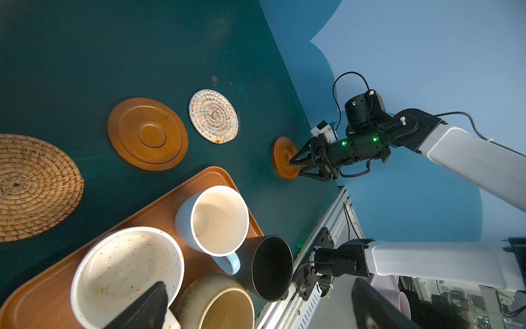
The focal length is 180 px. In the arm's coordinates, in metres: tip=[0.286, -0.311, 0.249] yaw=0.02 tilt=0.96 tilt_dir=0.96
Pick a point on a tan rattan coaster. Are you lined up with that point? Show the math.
Tan rattan coaster: pixel (41, 179)
Going straight down, the gripper lands at: (162, 256)
Error right in the image ≈ -0.124 m
Error up in the image ≈ 0.083 m
Image right, in the arm's axes = (cos(yaw), sin(yaw)) = (cos(0.02), sin(0.02)) = (1.000, 0.020)
Image up, in the arm's axes = (-sin(yaw), cos(yaw)) = (-0.020, 1.000)
Move = error right × image right + error up × image up = -0.124 × (1.000, 0.020) + 0.083 × (-0.020, 1.000) = (-0.126, 0.081) m
New position = tip + move = (0.286, -0.311) + (-0.126, 0.081) = (0.160, -0.230) m
Length of the move = √((-0.126)² + 0.081²) = 0.150 m
Lined up (within 0.02 m)? 0.150 ≥ 0.02, so no
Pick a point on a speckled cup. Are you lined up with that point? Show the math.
Speckled cup: pixel (136, 257)
Going straight down, the gripper lands at: (162, 256)
Error right in the image ≈ -0.022 m
Error up in the image ≈ -0.003 m
Image right, in the arm's axes = (cos(yaw), sin(yaw)) = (cos(0.02), sin(0.02)) = (1.000, 0.020)
Image up, in the arm's axes = (-sin(yaw), cos(yaw)) = (-0.020, 1.000)
Move = error right × image right + error up × image up = -0.022 × (1.000, 0.020) + (-0.003) × (-0.020, 1.000) = (-0.022, -0.003) m
New position = tip + move = (0.286, -0.311) + (-0.022, -0.003) = (0.264, -0.314) m
Length of the move = √((-0.022)² + (-0.003)²) = 0.022 m
Lined up (within 0.02 m)? 0.022 ≥ 0.02, so no
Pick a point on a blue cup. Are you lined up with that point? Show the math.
Blue cup: pixel (212, 215)
Going straight down, the gripper lands at: (162, 256)
Error right in the image ≈ 0.073 m
Error up in the image ≈ 0.052 m
Image right, in the arm's axes = (cos(yaw), sin(yaw)) = (cos(0.02), sin(0.02)) = (1.000, 0.020)
Image up, in the arm's axes = (-sin(yaw), cos(yaw)) = (-0.020, 1.000)
Move = error right × image right + error up × image up = 0.073 × (1.000, 0.020) + 0.052 × (-0.020, 1.000) = (0.072, 0.053) m
New position = tip + move = (0.286, -0.311) + (0.072, 0.053) = (0.358, -0.258) m
Length of the move = √(0.072² + 0.053²) = 0.089 m
Lined up (within 0.02 m)? 0.089 ≥ 0.02, so no
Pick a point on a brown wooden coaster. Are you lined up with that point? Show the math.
Brown wooden coaster: pixel (146, 130)
Going straight down, the gripper lands at: (162, 256)
Error right in the image ≈ -0.033 m
Error up in the image ≈ 0.169 m
Image right, in the arm's axes = (cos(yaw), sin(yaw)) = (cos(0.02), sin(0.02)) = (1.000, 0.020)
Image up, in the arm's axes = (-sin(yaw), cos(yaw)) = (-0.020, 1.000)
Move = error right × image right + error up × image up = -0.033 × (1.000, 0.020) + 0.169 × (-0.020, 1.000) = (-0.036, 0.168) m
New position = tip + move = (0.286, -0.311) + (-0.036, 0.168) = (0.250, -0.143) m
Length of the move = √((-0.036)² + 0.168²) = 0.172 m
Lined up (within 0.02 m)? 0.172 ≥ 0.02, so no
